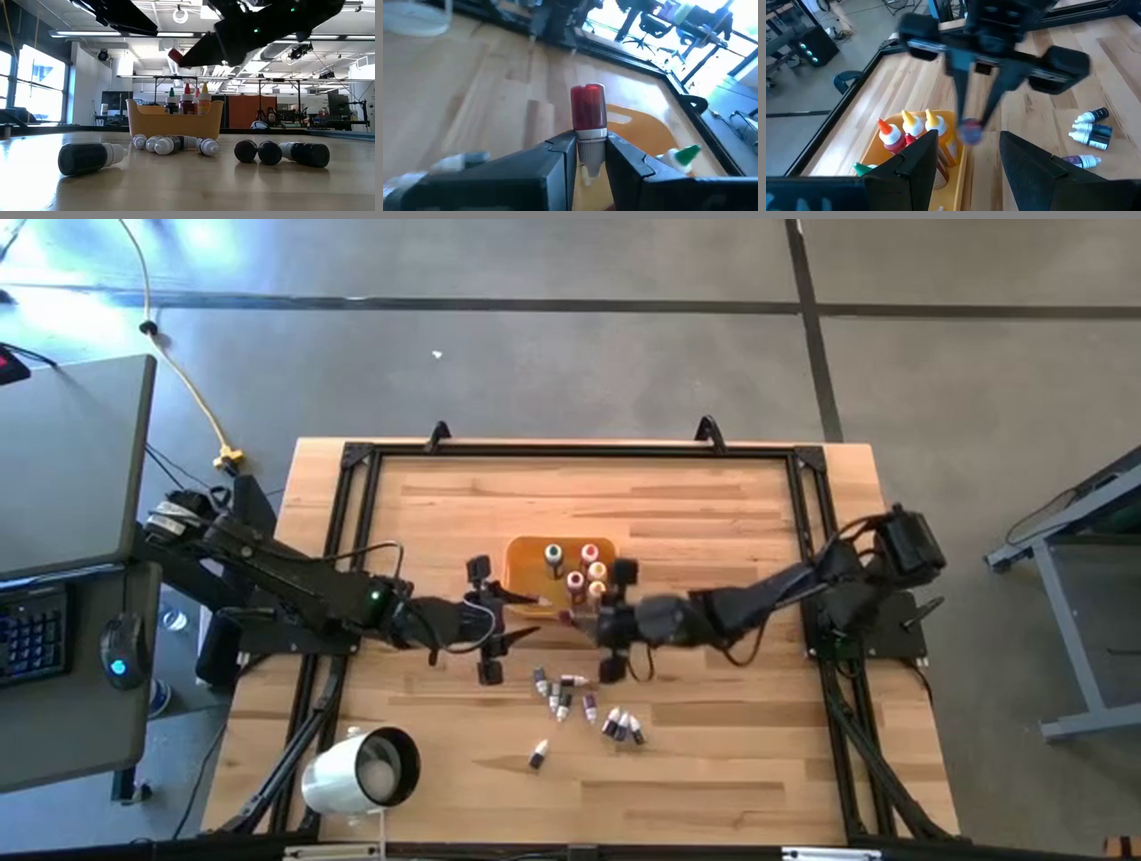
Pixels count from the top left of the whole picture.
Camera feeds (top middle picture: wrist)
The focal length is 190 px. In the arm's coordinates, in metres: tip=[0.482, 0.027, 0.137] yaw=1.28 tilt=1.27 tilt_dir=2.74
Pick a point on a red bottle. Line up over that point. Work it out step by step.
Red bottle: pixel (588, 111)
Where the gripper would land: (592, 137)
Gap right in the image ≈ -0.009 m
Gap up in the image ≈ 0.000 m
Image right, in the arm's axes = (cos(yaw), sin(yaw)) = (cos(1.28), sin(1.28)) = (0.287, 0.958)
Image up, in the arm's axes = (-sin(yaw), cos(yaw)) = (-0.958, 0.287)
Move = gap right × image right + gap up × image up = -0.009 × (0.287, 0.958) + 0.000 × (-0.958, 0.287) = (-0.003, -0.009) m
Goal = tip + move = (0.482, 0.027) + (-0.003, -0.009) = (0.479, 0.018) m
Distance to move = √((-0.003)² + (-0.009)²) = 0.009 m
Already lined up (within 0.02 m)? 0.009 < 0.02, so yes
